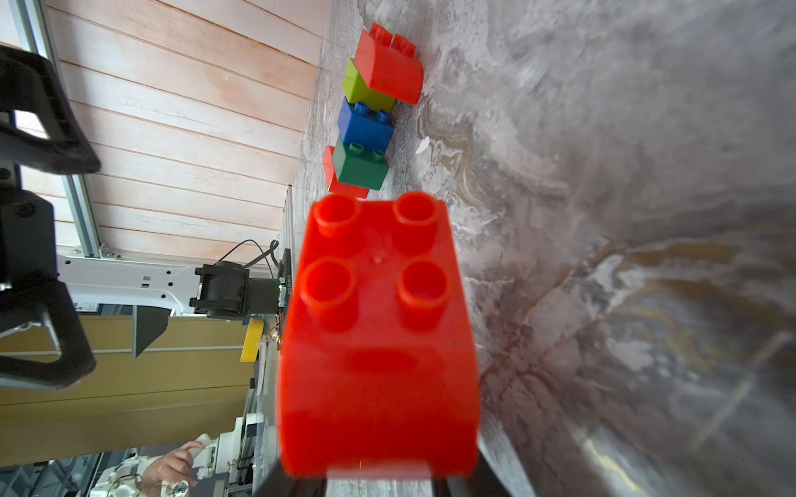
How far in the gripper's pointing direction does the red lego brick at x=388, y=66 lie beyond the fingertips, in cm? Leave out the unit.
12.0

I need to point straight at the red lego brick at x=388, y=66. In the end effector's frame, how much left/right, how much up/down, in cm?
right 0.2 / up 10.2

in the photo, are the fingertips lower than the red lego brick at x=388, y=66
yes

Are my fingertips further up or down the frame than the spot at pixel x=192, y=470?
up

